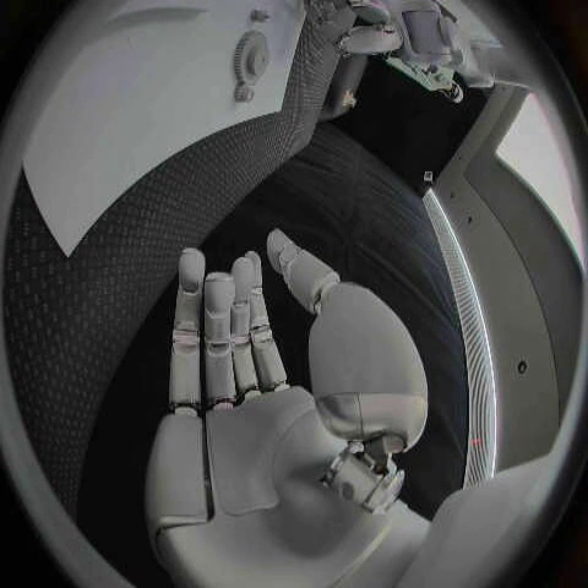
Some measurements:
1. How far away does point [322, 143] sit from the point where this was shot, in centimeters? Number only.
139.2
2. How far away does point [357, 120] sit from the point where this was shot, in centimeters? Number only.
162.8
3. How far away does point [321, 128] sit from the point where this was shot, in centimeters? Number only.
163.0
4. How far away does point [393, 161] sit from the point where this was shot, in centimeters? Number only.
177.1
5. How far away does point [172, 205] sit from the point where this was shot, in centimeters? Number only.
15.4
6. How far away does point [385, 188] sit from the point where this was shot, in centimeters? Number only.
142.5
